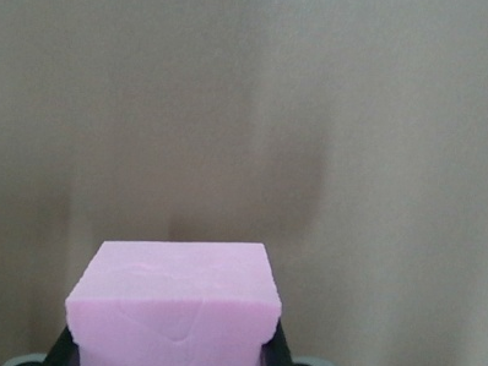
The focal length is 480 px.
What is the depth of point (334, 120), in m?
0.194
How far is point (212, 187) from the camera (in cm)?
19.8
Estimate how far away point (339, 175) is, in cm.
19.6
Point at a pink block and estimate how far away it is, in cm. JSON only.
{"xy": [171, 318], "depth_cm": 13.2}
